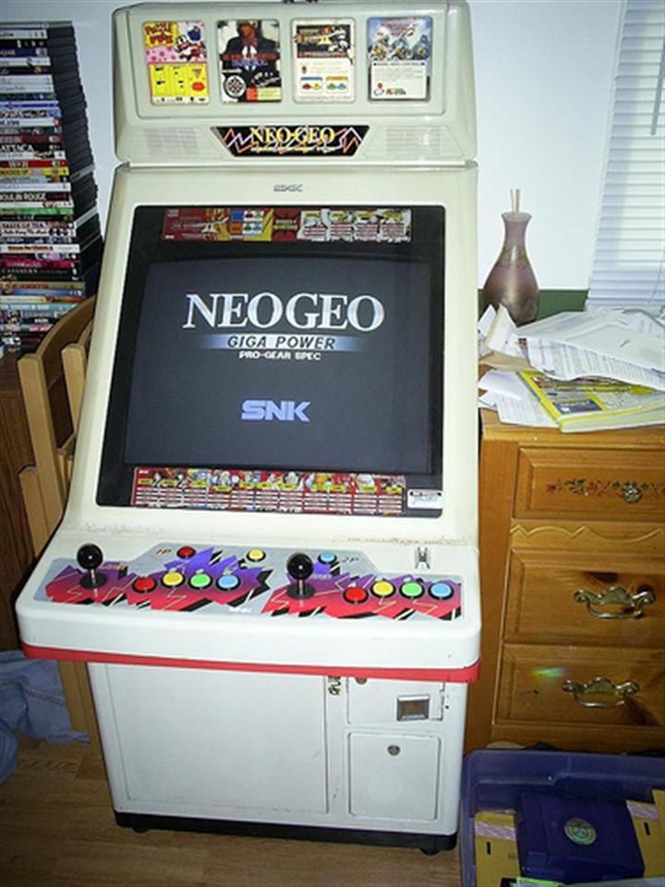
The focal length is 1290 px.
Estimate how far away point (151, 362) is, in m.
2.30
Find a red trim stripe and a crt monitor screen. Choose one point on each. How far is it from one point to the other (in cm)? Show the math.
Red trim stripe: at (255, 666), depth ≈ 213.1 cm
Crt monitor screen: at (278, 346), depth ≈ 228.2 cm
Difference across the image ≈ 54.1 cm
Depth difference = 228.2 - 213.1 = 15.1 cm
Distance = √(difference across the image² + depth difference²) = √(54.1² + 15.1²) = 56.2 cm
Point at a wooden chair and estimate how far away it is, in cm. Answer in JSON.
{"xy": [54, 459], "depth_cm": 251.0}
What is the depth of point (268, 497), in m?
2.23
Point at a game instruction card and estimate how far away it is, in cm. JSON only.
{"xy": [399, 58], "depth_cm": 222.6}
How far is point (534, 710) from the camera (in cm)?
263.2
